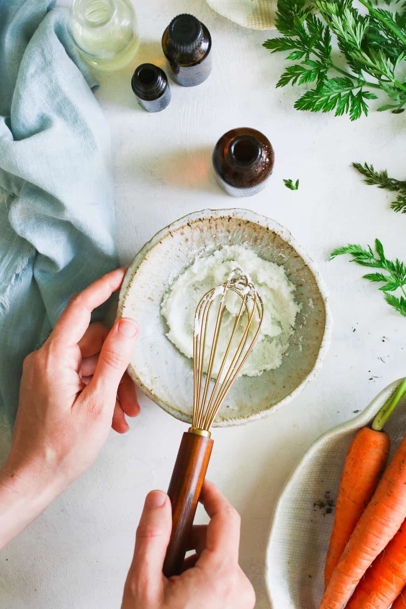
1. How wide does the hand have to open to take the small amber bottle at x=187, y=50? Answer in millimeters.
Approximately 32mm
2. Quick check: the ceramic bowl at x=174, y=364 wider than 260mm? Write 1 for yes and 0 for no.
0
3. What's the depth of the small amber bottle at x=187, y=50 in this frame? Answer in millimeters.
Approximately 426mm
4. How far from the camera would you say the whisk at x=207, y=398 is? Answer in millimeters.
Approximately 453mm
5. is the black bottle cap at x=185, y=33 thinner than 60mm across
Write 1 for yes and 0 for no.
1
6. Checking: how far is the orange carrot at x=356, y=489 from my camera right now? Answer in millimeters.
Approximately 443mm
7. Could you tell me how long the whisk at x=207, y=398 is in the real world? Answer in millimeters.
Approximately 208mm
